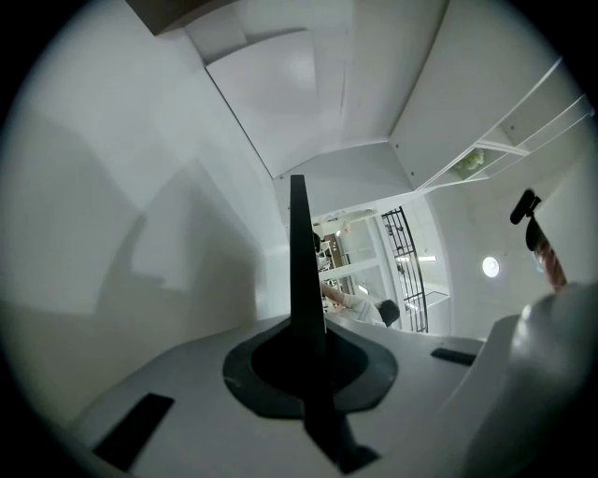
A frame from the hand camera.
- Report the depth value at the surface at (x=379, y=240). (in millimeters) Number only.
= 3650
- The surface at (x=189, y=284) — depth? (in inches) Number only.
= 3.1
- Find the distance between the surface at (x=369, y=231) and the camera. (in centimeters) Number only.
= 371.9
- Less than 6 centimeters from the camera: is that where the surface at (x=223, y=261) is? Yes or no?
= No.
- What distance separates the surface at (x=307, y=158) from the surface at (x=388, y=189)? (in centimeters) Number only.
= 31.3
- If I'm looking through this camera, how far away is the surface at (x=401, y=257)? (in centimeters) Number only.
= 381.8
